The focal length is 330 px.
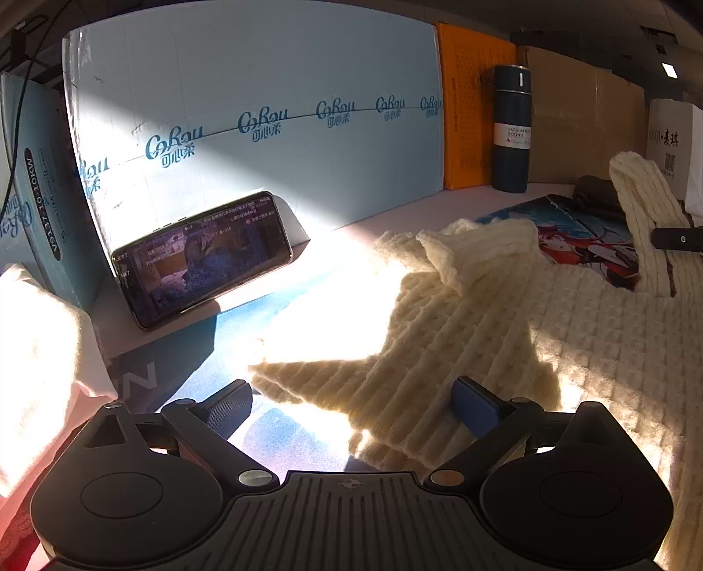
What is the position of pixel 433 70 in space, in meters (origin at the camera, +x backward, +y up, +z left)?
(-0.373, 0.333, -0.116)

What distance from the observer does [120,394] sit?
0.578ft

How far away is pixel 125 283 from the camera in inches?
8.77

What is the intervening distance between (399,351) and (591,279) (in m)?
0.178

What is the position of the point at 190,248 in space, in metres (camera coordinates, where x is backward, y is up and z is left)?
(-0.254, 0.046, 0.138)

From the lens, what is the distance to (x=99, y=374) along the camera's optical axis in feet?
0.424

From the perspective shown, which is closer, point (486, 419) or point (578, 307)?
point (486, 419)

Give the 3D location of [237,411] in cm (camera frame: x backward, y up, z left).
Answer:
(-12.0, -4.3, 4.6)

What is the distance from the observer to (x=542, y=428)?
75mm

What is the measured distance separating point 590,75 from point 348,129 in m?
0.565

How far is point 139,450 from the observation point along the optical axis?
61 millimetres

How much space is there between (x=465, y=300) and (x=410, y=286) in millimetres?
39

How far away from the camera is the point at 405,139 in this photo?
1.278ft

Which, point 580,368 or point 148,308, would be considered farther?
point 148,308

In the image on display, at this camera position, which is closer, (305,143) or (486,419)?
(486,419)

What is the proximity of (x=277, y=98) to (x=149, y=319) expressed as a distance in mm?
231

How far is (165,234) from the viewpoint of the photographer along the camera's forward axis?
23.9 cm

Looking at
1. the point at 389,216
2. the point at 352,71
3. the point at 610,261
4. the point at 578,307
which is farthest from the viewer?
the point at 389,216

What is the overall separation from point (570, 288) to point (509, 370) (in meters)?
0.110

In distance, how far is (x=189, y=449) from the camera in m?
0.068

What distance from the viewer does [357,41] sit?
28.3 centimetres

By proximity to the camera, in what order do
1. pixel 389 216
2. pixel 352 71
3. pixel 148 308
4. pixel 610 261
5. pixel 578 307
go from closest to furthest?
1. pixel 578 307
2. pixel 148 308
3. pixel 610 261
4. pixel 352 71
5. pixel 389 216

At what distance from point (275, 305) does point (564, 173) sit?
0.625m
